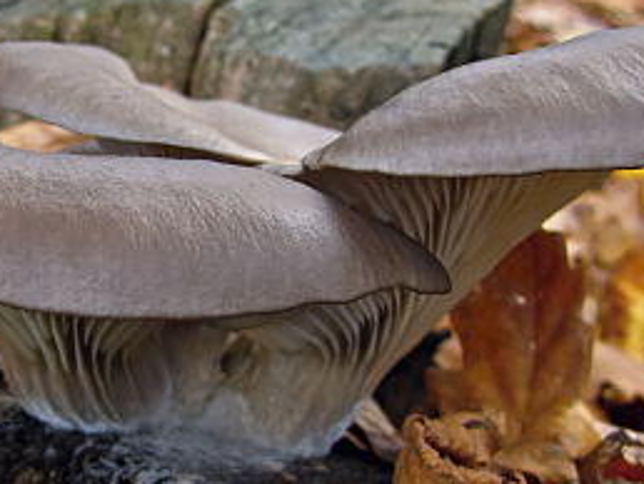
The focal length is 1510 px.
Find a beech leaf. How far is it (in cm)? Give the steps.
Pixel: (522, 343)
Endpoints: (505, 442), (545, 230)
Apparent size = sqrt((545 - 505)^2 + (442 - 230)^2) = 216 px
True size: about 3.3 cm
Depth = focal length * true size / apparent size = 1510 * 3.3 / 216 = 23.1 cm
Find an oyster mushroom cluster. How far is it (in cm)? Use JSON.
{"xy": [168, 205], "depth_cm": 16.1}
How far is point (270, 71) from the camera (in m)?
0.280
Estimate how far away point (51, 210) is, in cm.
15.7
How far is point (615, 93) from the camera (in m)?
0.164
